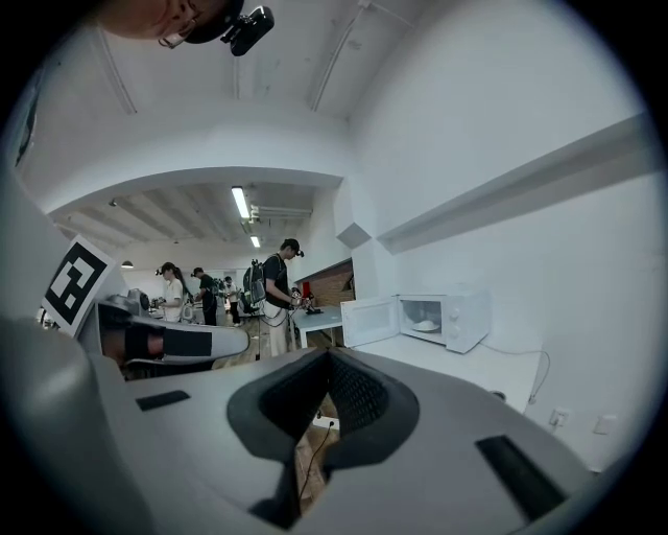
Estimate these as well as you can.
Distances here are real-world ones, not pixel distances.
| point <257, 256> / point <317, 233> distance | 3.28m |
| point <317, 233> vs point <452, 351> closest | Point <452, 351> |
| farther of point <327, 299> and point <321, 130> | Point <327, 299> |
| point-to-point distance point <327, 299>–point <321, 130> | 2.77m |
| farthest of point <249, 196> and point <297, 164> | Point <249, 196> |
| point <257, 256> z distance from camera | 5.33m |
